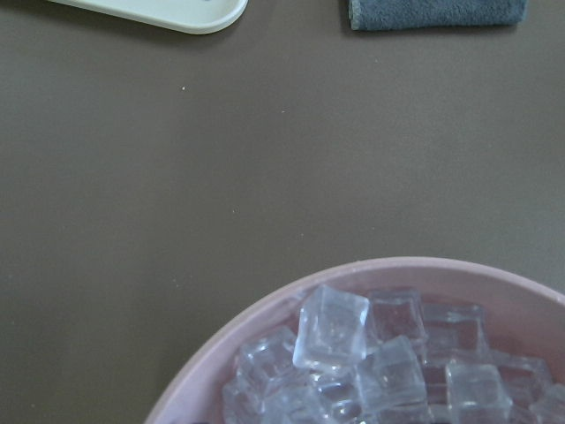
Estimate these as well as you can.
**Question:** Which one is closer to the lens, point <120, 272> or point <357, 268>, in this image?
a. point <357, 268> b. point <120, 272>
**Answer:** a.

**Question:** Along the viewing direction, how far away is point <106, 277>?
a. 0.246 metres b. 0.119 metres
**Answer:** a.

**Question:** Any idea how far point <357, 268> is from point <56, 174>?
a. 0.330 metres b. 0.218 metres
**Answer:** b.

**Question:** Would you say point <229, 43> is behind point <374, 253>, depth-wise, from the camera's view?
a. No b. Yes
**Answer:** b.

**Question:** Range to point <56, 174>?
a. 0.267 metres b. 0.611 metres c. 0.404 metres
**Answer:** a.

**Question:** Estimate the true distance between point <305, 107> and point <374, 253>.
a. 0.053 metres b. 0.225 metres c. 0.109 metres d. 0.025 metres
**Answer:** c.

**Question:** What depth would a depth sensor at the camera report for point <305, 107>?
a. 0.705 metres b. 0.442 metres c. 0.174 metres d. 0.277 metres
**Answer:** d.

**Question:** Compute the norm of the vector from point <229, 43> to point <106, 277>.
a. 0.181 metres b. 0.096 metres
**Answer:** a.

